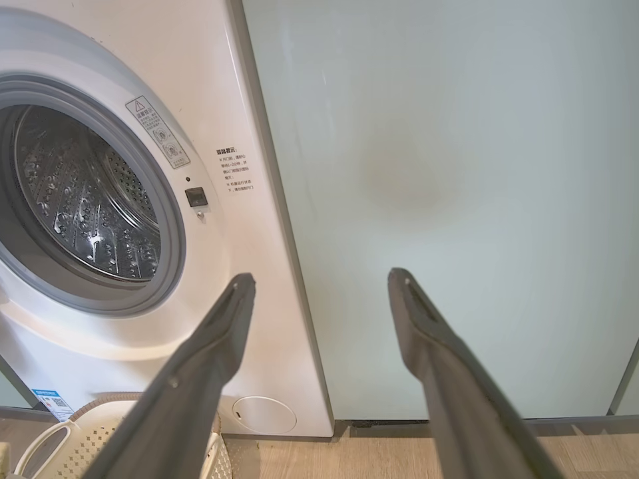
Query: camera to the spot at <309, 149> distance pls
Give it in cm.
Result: 33.2 centimeters
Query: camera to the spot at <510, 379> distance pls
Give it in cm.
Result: 45.8 centimeters
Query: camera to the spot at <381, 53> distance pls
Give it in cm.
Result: 28.5 centimeters
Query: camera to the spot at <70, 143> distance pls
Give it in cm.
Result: 47.4 centimeters
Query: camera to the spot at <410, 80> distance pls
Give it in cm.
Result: 29.3 centimeters
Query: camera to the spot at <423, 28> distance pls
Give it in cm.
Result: 27.3 centimeters
